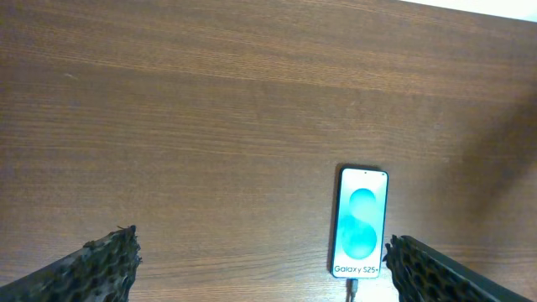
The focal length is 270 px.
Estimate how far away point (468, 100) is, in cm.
45.0
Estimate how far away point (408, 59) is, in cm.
42.9
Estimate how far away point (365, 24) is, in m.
0.41
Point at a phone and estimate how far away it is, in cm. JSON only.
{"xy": [362, 190], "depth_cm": 39.6}
